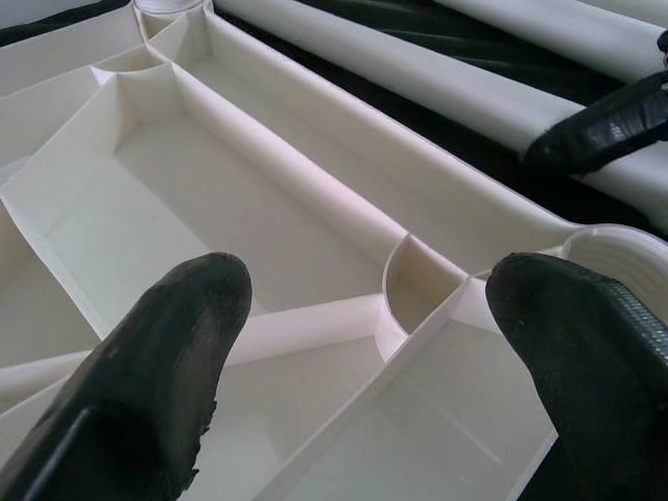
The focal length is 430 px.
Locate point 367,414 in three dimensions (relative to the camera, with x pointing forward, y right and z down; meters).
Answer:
(0.164, 0.011, 0.063)

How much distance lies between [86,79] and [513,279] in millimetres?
255

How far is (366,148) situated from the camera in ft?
0.756

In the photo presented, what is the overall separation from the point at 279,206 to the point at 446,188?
0.280ft

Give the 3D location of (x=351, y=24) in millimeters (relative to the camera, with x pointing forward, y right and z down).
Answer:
(268, 7, -145)

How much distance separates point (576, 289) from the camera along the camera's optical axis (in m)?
0.072

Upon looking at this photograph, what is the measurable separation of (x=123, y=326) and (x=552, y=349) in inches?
2.90

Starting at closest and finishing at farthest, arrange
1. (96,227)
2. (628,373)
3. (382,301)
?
(628,373) → (382,301) → (96,227)

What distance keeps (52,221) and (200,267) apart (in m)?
0.181

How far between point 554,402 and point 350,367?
10.6cm

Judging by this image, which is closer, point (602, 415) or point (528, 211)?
point (602, 415)

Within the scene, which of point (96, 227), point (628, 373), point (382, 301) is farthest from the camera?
point (96, 227)

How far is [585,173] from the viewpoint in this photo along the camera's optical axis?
0.679 ft

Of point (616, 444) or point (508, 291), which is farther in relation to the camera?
point (508, 291)

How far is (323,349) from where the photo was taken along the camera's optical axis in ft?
0.589

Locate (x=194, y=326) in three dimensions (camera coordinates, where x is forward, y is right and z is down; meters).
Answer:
(0.070, -0.024, 0.012)

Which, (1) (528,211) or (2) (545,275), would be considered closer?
(2) (545,275)

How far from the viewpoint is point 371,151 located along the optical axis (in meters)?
0.229

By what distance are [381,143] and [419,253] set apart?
0.082m

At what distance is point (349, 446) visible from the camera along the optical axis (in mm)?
158

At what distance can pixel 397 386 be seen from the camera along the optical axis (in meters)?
0.171

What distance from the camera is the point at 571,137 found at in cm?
19.5

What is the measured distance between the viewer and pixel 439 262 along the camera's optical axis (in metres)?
0.155
